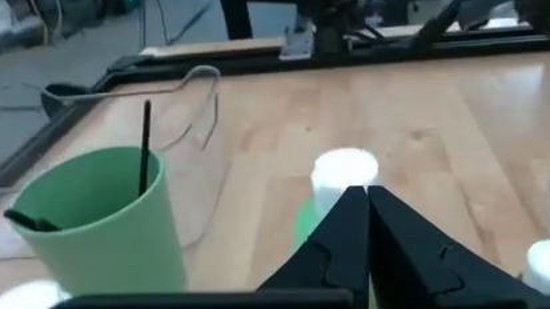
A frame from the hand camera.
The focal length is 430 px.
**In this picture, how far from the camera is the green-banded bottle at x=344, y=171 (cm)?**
I'd say 17.3 centimeters.

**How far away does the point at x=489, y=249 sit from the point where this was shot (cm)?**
Close to 32.7 centimeters.

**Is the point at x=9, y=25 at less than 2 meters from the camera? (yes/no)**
No.

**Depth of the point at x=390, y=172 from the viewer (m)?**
That's 0.428 meters.

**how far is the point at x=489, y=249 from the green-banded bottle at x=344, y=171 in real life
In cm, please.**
roughly 21.9 centimeters

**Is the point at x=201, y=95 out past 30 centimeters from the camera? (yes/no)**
Yes.

